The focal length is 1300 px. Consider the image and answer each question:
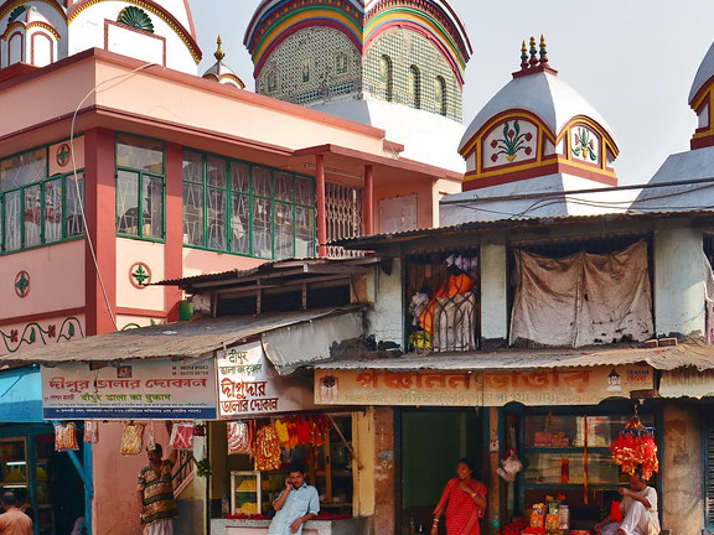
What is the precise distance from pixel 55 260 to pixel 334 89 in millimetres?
9940

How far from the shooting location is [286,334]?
1386 cm

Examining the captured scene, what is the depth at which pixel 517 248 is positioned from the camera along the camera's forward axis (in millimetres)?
14007

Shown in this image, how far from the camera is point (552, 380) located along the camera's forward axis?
12.4 m

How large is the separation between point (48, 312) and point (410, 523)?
6.39 metres

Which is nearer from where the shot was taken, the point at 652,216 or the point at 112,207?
the point at 652,216

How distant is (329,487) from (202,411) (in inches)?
93.8

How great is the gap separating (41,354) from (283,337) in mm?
2965

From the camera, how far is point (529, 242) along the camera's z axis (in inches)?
546

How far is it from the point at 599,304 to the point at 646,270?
61cm

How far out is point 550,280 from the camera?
13810 mm

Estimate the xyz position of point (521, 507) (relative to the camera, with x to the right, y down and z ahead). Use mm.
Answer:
(1727, 2524, 13803)

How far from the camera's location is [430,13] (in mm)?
28064

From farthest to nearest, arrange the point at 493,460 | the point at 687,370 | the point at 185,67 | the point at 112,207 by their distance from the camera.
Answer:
the point at 185,67 → the point at 112,207 → the point at 493,460 → the point at 687,370

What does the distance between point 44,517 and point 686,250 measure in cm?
987

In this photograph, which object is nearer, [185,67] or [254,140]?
[254,140]

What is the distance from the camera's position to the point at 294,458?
49.4 feet

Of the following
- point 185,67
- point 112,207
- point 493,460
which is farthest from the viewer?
point 185,67

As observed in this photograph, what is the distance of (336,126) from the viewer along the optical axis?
2125 centimetres

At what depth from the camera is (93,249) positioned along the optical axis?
57.1ft

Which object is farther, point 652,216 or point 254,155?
point 254,155

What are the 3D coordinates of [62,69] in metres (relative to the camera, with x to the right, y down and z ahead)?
(-4.11, -2.76, 18.03)

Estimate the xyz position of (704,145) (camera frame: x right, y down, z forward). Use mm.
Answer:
(6213, -2185, 23358)
